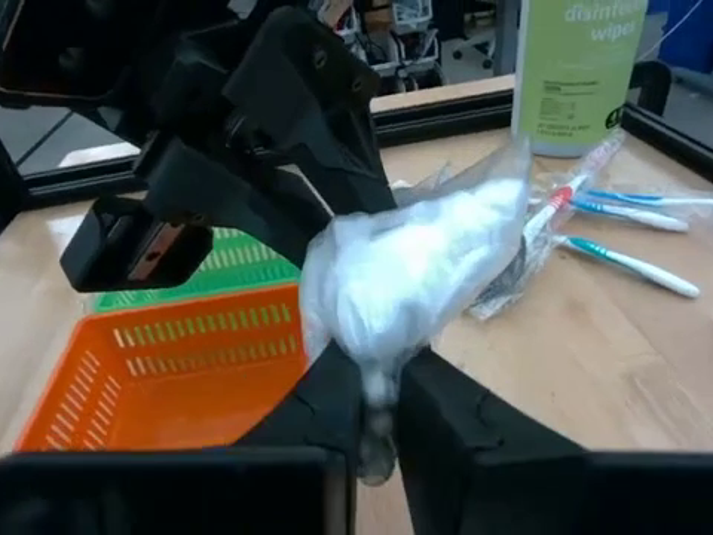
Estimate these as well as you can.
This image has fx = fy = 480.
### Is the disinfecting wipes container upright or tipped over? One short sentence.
The wipes container is standing upright.

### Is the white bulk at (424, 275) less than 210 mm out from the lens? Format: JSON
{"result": true}

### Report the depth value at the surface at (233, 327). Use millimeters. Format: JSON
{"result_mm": 306}

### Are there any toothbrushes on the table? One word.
Yes

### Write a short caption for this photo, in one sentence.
Black robot grippers hold a clear plastic bag of white material above a wooden table with baskets and toothbrushes.

